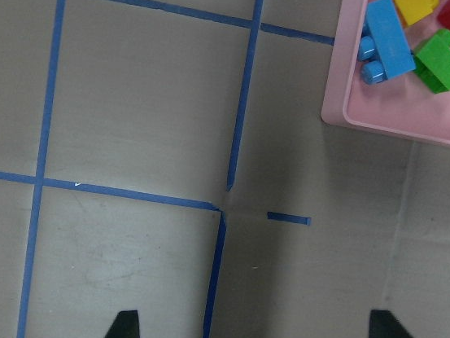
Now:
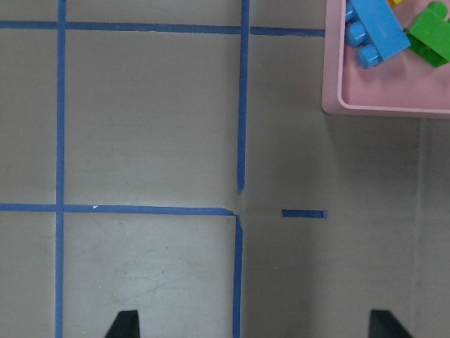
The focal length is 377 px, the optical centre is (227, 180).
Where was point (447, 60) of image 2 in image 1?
[447, 88]
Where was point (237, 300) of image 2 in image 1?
[211, 296]
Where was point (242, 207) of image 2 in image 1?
[229, 204]
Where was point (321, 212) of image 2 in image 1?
[306, 219]
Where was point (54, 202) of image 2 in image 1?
[33, 174]
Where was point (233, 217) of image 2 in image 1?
[219, 212]
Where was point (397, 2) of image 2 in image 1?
[409, 24]
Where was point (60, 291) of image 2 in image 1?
[30, 267]
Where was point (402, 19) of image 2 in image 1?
[410, 41]
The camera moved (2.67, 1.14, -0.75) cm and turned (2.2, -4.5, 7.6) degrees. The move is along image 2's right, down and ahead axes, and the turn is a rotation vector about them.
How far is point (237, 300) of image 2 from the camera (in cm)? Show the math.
Match in image 1: (211, 296)
Lens distortion: small
Without the rotation = (211, 296) rotated by (-2.2, 4.5, -7.6) degrees = (257, 311)
Shift in x = 257 - 237 = 20 px
Pixels from centre = 257 - 227 = 30 px
Depth = (focal length * move right - pixels from centre * move ahead) / shift = (377 * 2.67 - 30 * (-0.75)) / 20 = (1006.59 - (-22.5)) / 20 = 1029.09 / 20 = 51.5 cm
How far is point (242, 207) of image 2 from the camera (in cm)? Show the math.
Match in image 1: (229, 204)
Lens distortion: small
Without the rotation = (229, 204) rotated by (-2.2, 4.5, -7.6) degrees = (263, 216)
Shift in x = 263 - 242 = 21 px
Pixels from centre = 263 - 227 = 36 px
Depth = (focal length * move right - pixels from centre * move ahead) / shift = (377 * 2.67 - 36 * (-0.75)) / 21 = (1006.59 - (-27)) / 21 = 1033.59 / 21 = 49.2 cm
